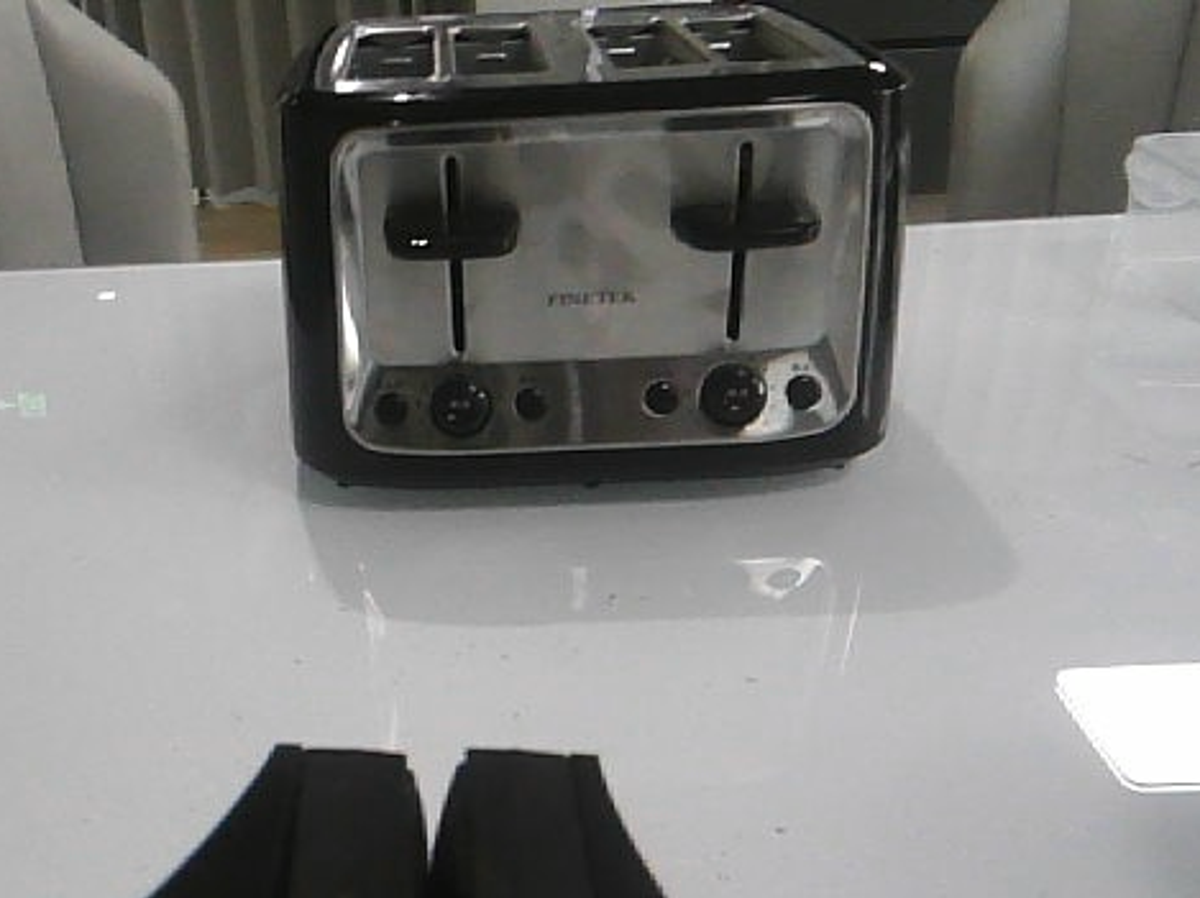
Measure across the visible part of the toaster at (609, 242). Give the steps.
Physical span ≈ 24.7 cm
Endpoints: (284, 255), (900, 232)
Span in pixels = √((900 − 284)² + (255 − 232)²) = 616 px
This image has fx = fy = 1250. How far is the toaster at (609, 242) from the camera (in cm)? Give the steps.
Distance = focal length × physical span ÷ span in pixels = 1250 × 24.7 ÷ 616 = 50.1 cm
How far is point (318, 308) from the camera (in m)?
0.515
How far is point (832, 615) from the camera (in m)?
0.465
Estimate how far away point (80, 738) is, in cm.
41.8
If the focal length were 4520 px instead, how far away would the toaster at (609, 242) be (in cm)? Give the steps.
Distance = focal length × physical span ÷ span in pixels = 4520 × 24.7 ÷ 616 = 181.2 cm
